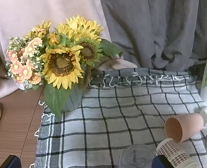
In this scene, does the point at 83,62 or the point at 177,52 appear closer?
the point at 83,62

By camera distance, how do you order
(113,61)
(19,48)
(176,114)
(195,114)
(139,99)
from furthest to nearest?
(113,61), (139,99), (176,114), (195,114), (19,48)

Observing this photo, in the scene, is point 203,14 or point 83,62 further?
point 203,14

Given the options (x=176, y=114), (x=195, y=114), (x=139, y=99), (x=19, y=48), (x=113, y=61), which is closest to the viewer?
(x=19, y=48)

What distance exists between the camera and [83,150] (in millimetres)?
365

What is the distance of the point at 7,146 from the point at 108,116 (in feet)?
1.03

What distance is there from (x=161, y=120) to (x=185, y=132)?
0.377 ft

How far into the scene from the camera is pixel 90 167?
325mm

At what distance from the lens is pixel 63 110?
1.580 ft

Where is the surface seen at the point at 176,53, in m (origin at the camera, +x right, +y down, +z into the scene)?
(0.280, -0.127, 0.556)

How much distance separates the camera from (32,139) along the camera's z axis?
39.3 cm

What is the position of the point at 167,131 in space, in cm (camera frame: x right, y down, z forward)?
(18.0, 12.4, 40.4)

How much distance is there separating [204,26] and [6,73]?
851 millimetres

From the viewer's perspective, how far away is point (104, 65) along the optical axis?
2.067ft

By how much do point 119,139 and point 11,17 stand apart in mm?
488

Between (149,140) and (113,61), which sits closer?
(149,140)

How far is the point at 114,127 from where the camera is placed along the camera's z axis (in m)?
0.43

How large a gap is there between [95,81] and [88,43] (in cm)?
25.3

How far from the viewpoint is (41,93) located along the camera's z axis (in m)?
0.58

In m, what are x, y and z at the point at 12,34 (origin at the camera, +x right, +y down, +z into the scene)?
(-0.287, -0.174, 0.441)

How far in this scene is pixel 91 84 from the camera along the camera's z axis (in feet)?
1.95

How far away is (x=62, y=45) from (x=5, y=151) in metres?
0.32

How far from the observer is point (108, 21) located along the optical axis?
0.57 meters
